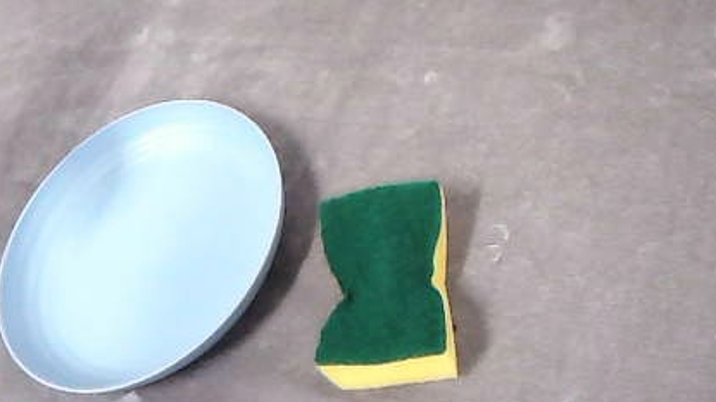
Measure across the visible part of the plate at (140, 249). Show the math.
Actual span ≈ 20.4 cm
Edge pixels: (22, 367), (260, 129)
Apparent span = √((260 − 22)² + (367 − 129)²) = 337 px
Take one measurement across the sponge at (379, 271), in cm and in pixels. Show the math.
Actual span ≈ 10.2 cm
Edge pixels: (373, 188), (388, 384)
Apparent span = √((388 − 373)² + (384 − 188)²) = 197 px
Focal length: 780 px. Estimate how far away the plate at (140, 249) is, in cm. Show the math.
Distance = focal length × actual span / apparent span = 780 × 20.4 / 337 = 47.2 cm
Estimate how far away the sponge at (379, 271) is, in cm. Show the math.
Distance = focal length × actual span / apparent span = 780 × 10.2 / 197 = 40.4 cm
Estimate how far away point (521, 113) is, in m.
0.44
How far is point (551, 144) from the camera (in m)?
0.42
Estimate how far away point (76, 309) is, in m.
0.49
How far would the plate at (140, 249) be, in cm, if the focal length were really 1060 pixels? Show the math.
Distance = focal length × actual span / apparent span = 1060 × 20.4 / 337 = 64.2 cm
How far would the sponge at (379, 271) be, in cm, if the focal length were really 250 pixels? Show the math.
Distance = focal length × actual span / apparent span = 250 × 10.2 / 197 = 12.9 cm
